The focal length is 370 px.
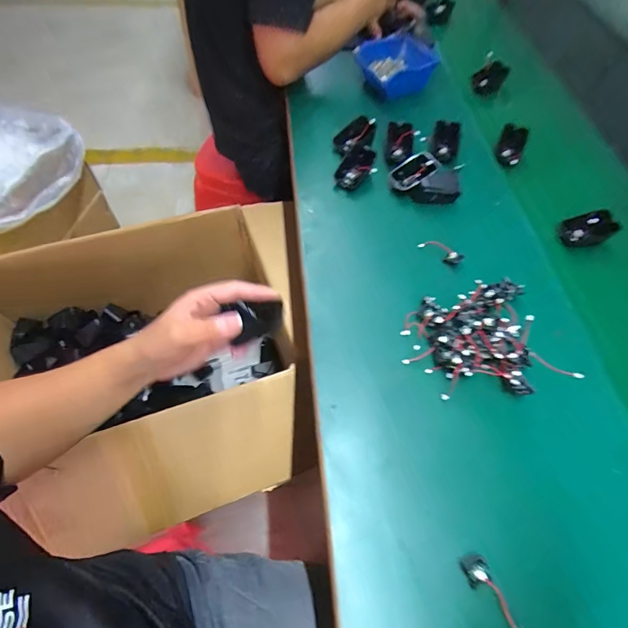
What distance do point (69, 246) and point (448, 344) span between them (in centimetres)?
61.6

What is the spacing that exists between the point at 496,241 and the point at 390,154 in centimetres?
21.9

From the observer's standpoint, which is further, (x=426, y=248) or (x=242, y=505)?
(x=242, y=505)

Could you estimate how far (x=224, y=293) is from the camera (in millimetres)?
385

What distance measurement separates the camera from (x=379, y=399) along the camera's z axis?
417mm

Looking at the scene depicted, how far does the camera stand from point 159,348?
1.165ft

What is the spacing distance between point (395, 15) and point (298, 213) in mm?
512

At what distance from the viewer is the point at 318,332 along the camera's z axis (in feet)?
1.502

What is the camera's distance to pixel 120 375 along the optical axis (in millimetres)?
370

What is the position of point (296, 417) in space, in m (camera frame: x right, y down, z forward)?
(-0.026, 0.157, 0.569)

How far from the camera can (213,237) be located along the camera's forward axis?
2.389 ft

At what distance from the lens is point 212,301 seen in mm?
386

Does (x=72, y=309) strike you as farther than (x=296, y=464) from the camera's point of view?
Yes

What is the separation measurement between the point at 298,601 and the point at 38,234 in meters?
0.886

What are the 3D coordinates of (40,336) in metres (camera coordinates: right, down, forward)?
(-0.520, 0.042, 0.709)

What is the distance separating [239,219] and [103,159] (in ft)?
3.001

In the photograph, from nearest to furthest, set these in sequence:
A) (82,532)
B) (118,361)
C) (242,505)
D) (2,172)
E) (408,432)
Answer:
(118,361), (408,432), (82,532), (2,172), (242,505)

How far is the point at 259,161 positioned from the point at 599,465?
0.776 metres

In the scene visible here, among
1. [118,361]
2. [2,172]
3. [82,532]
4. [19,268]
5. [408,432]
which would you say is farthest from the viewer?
[2,172]

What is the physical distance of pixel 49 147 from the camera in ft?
2.406

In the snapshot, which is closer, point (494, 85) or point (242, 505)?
point (494, 85)

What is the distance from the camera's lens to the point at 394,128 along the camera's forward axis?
0.599m

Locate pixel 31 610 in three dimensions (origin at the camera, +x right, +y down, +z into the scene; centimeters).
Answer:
(-18.2, 19.2, 24.1)
